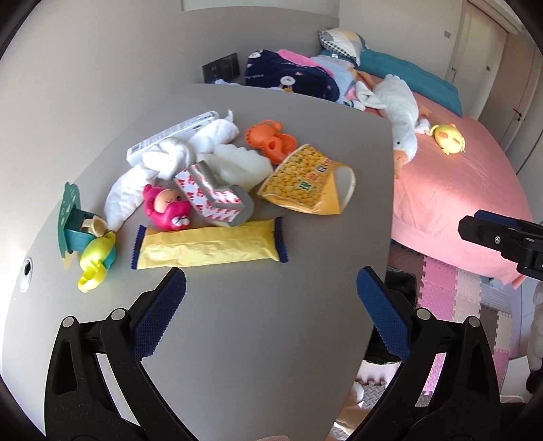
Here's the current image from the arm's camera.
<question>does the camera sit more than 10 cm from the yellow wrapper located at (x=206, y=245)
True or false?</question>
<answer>True</answer>
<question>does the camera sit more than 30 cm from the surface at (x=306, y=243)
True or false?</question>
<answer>False</answer>
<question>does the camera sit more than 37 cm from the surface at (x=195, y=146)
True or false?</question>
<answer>False</answer>
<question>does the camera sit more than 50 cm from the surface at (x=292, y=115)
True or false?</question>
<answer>False</answer>
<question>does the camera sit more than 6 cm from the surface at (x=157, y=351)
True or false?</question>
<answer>True</answer>
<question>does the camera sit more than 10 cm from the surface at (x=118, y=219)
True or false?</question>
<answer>True</answer>
